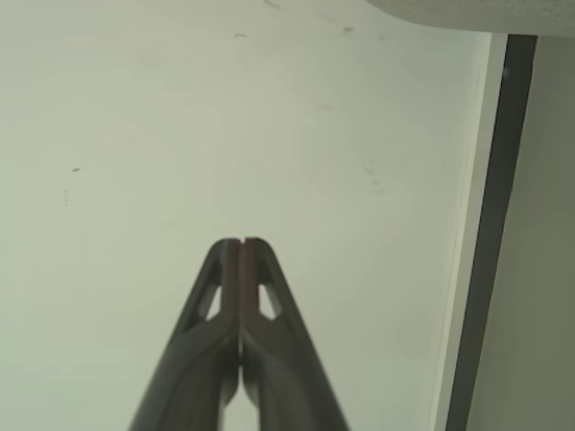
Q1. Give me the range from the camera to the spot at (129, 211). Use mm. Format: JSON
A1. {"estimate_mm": 653}

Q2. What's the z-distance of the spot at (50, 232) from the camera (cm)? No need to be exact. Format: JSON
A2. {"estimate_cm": 64}

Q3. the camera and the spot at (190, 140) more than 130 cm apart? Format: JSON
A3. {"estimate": false}

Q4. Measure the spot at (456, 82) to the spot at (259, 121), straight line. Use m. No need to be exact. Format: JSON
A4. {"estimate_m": 0.26}

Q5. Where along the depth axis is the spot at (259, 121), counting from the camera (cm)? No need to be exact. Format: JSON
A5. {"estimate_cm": 64}

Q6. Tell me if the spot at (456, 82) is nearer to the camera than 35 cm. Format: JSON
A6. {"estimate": false}

